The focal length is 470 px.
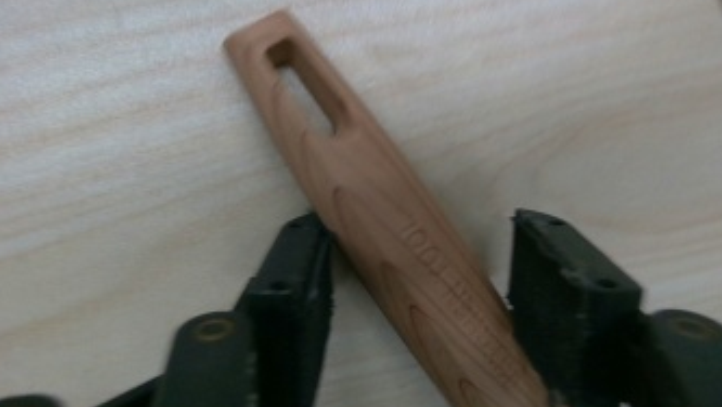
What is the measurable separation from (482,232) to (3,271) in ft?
0.383

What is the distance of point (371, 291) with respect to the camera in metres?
0.092

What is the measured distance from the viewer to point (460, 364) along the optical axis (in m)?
0.085

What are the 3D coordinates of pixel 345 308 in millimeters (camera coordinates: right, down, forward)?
(-4, 27, 120)

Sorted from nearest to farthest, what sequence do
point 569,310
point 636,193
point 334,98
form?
point 569,310
point 334,98
point 636,193

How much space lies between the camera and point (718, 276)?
0.130 meters

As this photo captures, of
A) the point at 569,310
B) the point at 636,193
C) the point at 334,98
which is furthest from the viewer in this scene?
the point at 636,193

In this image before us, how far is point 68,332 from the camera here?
116 millimetres

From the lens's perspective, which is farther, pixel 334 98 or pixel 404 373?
pixel 404 373

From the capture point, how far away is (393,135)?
0.384 feet

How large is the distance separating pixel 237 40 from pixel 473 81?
5.7cm

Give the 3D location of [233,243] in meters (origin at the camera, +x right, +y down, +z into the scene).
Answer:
(-0.031, 0.010, 0.117)

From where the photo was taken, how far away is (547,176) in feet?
0.399

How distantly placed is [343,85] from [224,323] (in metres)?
0.052

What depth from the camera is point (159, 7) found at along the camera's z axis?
109 millimetres

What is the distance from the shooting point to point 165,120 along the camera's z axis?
0.368ft

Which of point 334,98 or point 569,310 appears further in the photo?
point 334,98

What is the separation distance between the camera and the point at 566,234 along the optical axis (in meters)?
0.083

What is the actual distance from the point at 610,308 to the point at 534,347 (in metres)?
0.021

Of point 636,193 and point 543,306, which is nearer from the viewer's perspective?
point 543,306

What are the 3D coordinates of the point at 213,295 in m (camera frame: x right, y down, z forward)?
(-0.037, 0.023, 0.118)

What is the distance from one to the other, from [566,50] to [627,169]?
0.036 m

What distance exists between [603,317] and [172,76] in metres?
0.102
